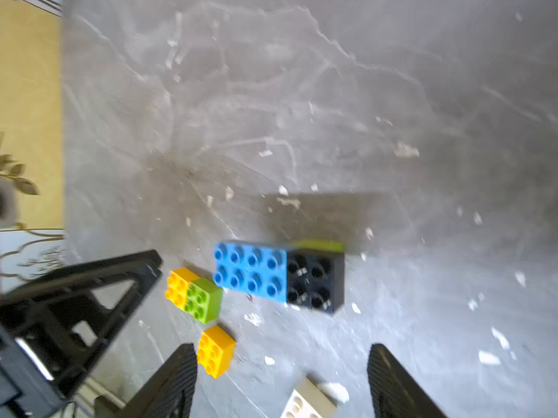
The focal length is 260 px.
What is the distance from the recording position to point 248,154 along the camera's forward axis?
253 millimetres

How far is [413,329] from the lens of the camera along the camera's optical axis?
176 mm

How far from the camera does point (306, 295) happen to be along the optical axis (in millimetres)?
156

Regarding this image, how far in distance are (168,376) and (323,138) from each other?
18.1 cm

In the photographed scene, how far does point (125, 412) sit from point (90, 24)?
0.572 m

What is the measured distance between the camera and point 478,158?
158 millimetres

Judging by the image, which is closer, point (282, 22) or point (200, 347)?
point (282, 22)

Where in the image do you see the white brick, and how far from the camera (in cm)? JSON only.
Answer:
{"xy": [307, 413], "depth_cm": 19.8}

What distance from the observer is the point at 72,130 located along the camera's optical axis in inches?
18.71

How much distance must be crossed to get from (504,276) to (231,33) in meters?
0.294

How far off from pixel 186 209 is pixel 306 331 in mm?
182

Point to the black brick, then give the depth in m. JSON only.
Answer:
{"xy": [315, 283], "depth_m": 0.152}

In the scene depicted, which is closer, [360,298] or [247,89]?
[360,298]

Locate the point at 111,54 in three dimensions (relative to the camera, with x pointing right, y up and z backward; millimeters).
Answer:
(-255, 219, -394)

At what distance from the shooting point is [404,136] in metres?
0.179

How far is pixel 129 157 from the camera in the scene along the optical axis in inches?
14.51

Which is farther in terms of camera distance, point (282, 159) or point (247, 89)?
point (247, 89)

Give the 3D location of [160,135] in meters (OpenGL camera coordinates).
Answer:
(-0.151, 0.087, -0.329)

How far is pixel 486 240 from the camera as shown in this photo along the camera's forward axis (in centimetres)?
15.6
